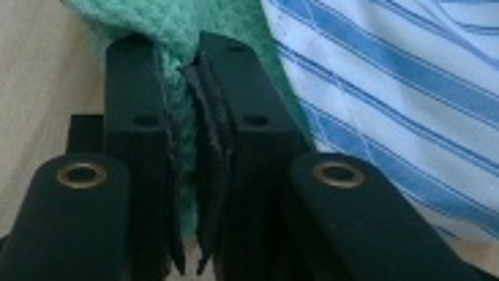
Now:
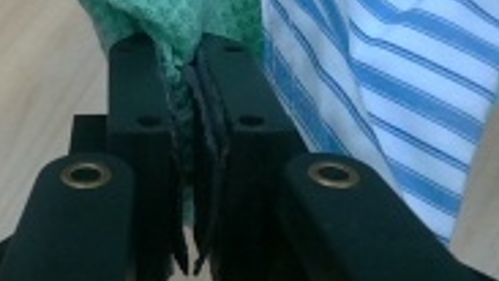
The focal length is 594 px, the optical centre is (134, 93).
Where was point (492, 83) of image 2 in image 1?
moved
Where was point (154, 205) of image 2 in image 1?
on the gripper
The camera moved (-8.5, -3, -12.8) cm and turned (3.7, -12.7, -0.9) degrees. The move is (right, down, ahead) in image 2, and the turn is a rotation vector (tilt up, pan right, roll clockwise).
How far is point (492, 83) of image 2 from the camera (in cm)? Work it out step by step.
Same point in image 1: it moved, so can't triangulate
Depth by eye ≈ 10.7 cm
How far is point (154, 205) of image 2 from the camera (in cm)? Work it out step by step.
Same point in image 1: it moves with the camera, so can't triangulate
Depth by eye ≈ 8.1 cm
